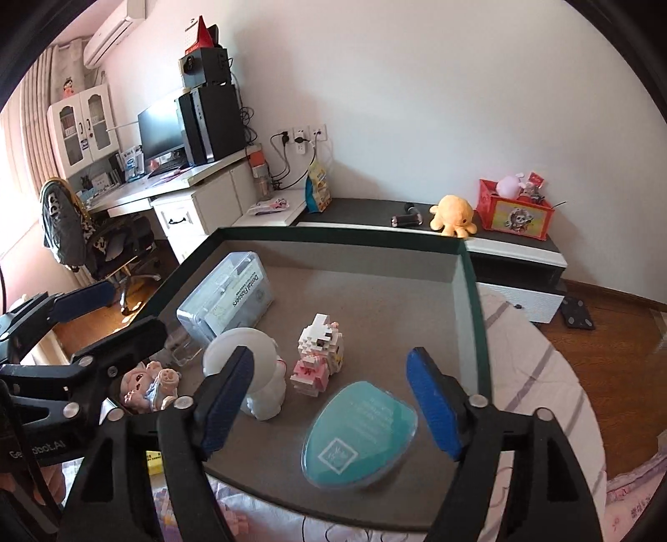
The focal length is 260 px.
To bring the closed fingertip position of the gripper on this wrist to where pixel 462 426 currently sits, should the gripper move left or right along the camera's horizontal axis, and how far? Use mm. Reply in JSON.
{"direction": "right", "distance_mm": 40}

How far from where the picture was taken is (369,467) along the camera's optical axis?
0.349ft

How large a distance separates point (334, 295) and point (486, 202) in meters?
0.99

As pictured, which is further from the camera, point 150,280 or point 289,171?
point 150,280

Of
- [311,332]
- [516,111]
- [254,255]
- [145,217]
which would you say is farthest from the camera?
[145,217]

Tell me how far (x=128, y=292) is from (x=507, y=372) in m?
2.14

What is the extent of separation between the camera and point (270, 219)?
1.07 m

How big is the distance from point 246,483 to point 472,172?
128.6 centimetres

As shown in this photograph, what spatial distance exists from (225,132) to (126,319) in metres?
1.35

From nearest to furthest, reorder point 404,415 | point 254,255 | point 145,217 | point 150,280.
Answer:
point 404,415
point 254,255
point 145,217
point 150,280

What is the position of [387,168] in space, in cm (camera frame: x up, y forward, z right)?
(55.3, 109.9, 27.7)

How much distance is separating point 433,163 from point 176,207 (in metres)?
1.14

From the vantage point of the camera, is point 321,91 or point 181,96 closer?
point 181,96

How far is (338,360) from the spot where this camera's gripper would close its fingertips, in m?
0.05

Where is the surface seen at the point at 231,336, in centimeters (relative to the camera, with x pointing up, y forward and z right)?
(-3.0, 14.4, -5.8)

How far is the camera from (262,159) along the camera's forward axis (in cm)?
114.4

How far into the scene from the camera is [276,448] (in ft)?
0.49

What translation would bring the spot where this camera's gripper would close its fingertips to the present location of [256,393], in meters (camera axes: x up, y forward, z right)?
(-0.028, 0.012, -0.044)

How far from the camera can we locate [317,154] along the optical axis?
3.784 ft

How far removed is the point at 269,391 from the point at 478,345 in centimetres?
13.6

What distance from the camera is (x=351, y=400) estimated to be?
136 millimetres

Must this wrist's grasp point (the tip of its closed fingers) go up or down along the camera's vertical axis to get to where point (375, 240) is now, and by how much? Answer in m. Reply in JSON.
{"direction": "up", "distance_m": 0.081}

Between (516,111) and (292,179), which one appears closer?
(516,111)

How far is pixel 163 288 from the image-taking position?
0.22 meters

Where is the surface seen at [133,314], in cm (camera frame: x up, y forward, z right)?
(-19.7, 137.4, -132.4)

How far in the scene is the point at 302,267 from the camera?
0.968 feet

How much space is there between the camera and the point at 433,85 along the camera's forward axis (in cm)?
77.6
